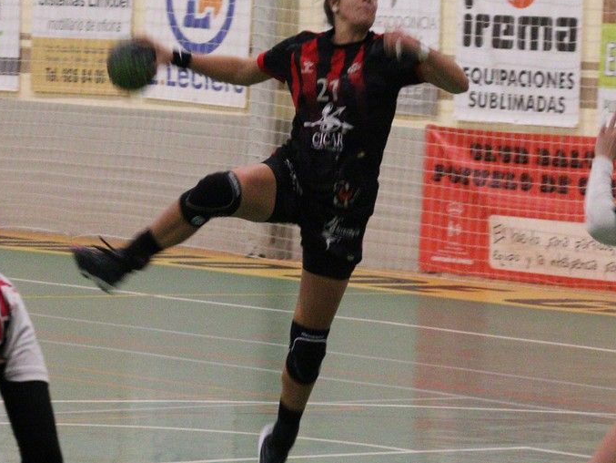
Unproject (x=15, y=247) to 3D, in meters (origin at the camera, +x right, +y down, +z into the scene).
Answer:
(-3.23, 0.18, 23.37)

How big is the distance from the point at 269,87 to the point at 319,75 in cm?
1308

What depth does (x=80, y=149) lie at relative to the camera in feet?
81.7

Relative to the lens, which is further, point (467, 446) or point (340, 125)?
point (467, 446)

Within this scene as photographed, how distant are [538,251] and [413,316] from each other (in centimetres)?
349

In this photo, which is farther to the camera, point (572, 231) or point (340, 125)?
point (572, 231)

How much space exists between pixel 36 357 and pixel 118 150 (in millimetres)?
20106

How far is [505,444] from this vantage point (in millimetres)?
12083

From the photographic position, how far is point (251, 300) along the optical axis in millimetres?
19219

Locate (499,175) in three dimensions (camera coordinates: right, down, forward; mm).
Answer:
(1983, -581, 21994)

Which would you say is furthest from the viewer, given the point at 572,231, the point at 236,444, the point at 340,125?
the point at 572,231

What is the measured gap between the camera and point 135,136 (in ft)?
80.3

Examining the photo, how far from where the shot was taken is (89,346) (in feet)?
51.5

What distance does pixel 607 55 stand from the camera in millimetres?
21385

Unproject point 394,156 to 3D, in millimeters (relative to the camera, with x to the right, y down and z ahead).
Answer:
(930, -808, 22799)

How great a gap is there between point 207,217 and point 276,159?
52cm

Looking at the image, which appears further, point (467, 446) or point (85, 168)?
point (85, 168)

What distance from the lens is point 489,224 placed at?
72.3ft

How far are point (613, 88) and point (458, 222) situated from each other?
87.6 inches

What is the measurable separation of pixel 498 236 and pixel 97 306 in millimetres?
5291

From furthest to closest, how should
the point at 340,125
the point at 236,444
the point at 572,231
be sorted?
the point at 572,231
the point at 236,444
the point at 340,125

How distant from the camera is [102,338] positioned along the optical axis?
16183mm

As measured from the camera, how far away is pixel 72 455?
36.4ft
